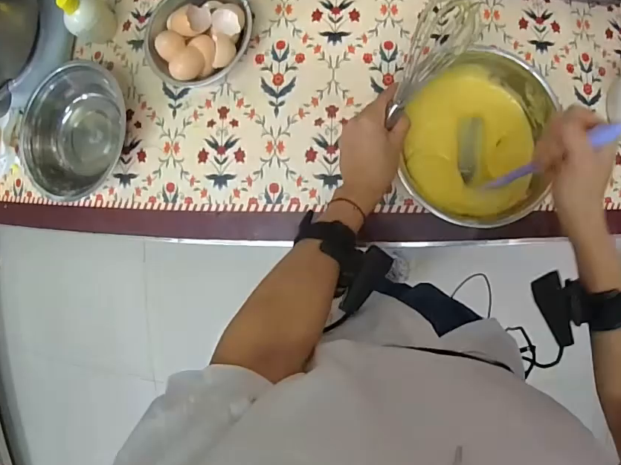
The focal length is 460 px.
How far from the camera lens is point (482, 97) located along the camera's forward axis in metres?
0.53

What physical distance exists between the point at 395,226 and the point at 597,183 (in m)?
0.31

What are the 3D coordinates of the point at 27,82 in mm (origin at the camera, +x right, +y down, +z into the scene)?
(-454, -205, 588)

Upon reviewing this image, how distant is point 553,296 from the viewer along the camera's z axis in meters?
0.36

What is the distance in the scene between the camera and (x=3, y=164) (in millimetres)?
613

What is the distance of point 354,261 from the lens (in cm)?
43.9

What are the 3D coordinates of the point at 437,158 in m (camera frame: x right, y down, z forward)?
(0.151, -0.087, 0.524)

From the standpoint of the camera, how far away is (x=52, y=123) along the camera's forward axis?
577 millimetres

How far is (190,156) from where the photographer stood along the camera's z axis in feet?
1.94

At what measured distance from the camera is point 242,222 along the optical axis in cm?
59.0

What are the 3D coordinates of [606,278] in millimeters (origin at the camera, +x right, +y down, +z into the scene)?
(235, 46, 314)

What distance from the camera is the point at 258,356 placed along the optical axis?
33.5cm

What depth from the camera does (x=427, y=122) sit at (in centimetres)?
54.3
